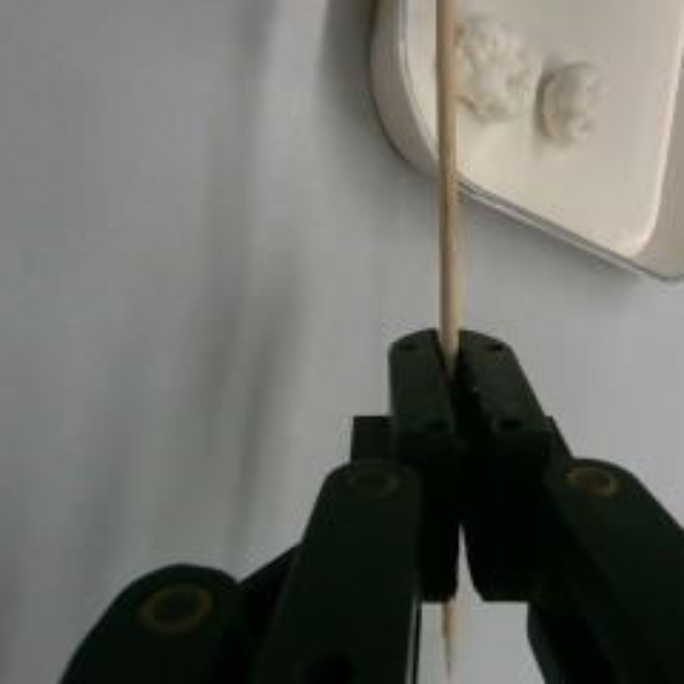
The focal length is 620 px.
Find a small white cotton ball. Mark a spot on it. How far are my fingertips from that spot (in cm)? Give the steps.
Where the fingertips would meet: at (441, 377), depth: about 11.2 cm
Small white cotton ball: at (577, 86), depth: about 16.7 cm
Ahead = object depth - fingertip depth = 16.7 - 11.2 = 5.5 cm
Right of the fingertips: about 4.1 cm
Down from the fingertips: about -7.5 cm
Total distance = sqrt(ahead^2 + right^2 + down^2) = sqrt(5.5^2 + 4.1^2 + (-7.5)^2) = 10.2 cm
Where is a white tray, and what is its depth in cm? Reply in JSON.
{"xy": [617, 192], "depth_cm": 20.4}
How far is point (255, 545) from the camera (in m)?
0.128
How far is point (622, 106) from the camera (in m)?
0.203
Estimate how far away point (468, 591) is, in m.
0.178
